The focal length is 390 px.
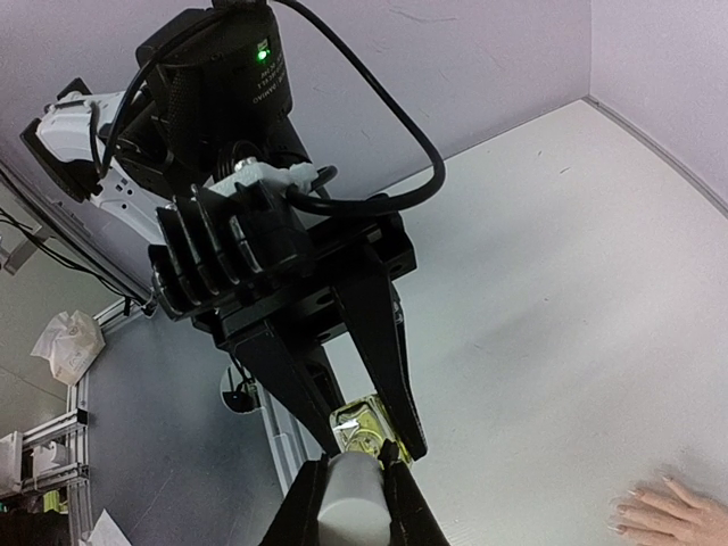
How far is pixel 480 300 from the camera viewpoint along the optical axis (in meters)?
0.528

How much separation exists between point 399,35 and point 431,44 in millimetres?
60

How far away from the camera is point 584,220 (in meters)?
0.540

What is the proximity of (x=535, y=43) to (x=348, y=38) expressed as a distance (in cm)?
36.3

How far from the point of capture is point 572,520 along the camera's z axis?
33.3 cm

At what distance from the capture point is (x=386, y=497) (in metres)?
0.076

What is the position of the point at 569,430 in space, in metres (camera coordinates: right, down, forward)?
(0.253, 0.185, 0.392)

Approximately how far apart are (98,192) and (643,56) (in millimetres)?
881

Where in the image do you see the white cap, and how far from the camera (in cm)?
(349, 506), 6.6 cm

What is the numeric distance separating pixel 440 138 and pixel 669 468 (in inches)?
25.44

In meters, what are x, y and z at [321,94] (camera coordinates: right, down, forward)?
(-0.054, -0.279, 0.566)

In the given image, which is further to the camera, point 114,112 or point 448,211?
point 448,211

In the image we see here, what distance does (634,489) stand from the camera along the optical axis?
1.052ft

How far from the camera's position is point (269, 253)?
81 mm

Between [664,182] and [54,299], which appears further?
[54,299]

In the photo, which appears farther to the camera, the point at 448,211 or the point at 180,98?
the point at 448,211

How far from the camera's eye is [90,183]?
36.8 cm

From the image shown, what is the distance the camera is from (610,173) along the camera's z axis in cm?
56.8
